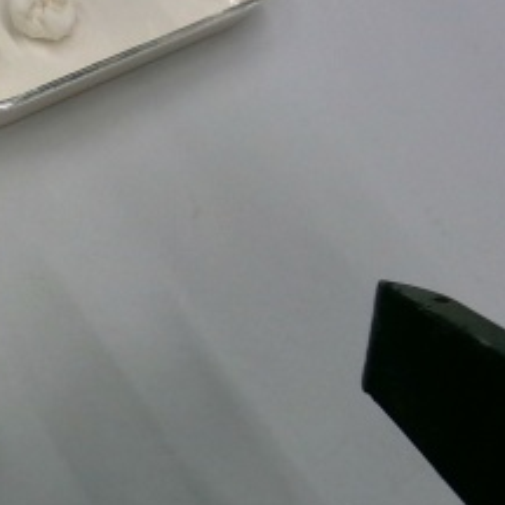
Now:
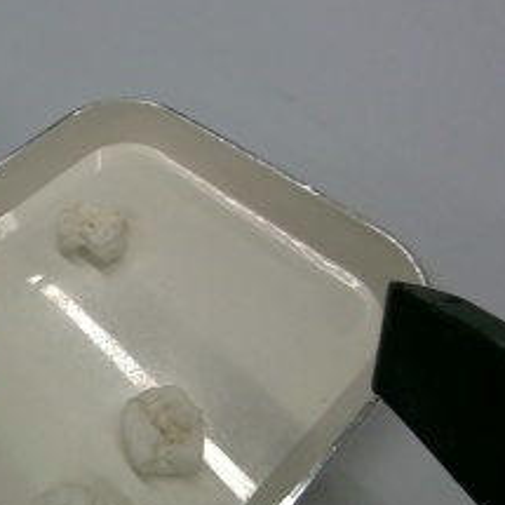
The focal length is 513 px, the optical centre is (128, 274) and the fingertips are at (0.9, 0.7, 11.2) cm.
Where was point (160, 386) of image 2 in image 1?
out of view
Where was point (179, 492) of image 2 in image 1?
[43, 55]
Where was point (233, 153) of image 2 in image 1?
out of view
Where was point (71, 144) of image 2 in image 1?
out of view
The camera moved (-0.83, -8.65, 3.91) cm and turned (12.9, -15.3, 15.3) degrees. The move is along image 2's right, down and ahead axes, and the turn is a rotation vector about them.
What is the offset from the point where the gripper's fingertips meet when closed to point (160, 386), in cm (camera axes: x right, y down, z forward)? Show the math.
Same point in image 1: out of view, so can't triangulate
Estimated depth ≈ 14.6 cm
Right of the camera = (x - centre x) × depth / focal length = (160 - 128) × 14.6 / 513 = 0.9 cm
Down from the camera = (y - centre y) × depth / focal length = (386 - 274) × 14.6 / 513 = 3.2 cm
Offset = (right, down, depth) - fingertips = (0.9, 3.2, 14.6) - (0.9, 0.7, 11.2) = (0.0, 2.5, 3.4) cm
Between the fingers? no
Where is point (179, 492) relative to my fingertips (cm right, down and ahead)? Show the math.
Same point in image 1: (43, 55)
Lens distortion: small
With the camera's turn undone = (43, 55) rotated by (-12.9, 15.3, -15.3) degrees = (145, 193)
Parallax in y = 193 - 492 = -299 px
Pixels from centre = 193 - 274 = -81 px
Depth = (focal length × move down - pixels from centre × move ahead) / parallax = (513 × (-8.65) - (-81) × 3.91) / (-299) = (-4437.45 - (-316.71)) / (-299) = -4120.74 / (-299) = 13.8 cm
Right of the camera = (x - centre x) × depth / focal length = (179 - 128) × 13.8 / 513 = 1.4 cm
Down from the camera = (y - centre y) × depth / focal length = (492 - 274) × 13.8 / 513 = 5.9 cm
Offset = (right, down, depth) - fingertips = (1.4, 5.9, 13.8) - (0.9, 0.7, 11.2) = (0.5, 5.2, 2.6) cm
Between the fingers? no
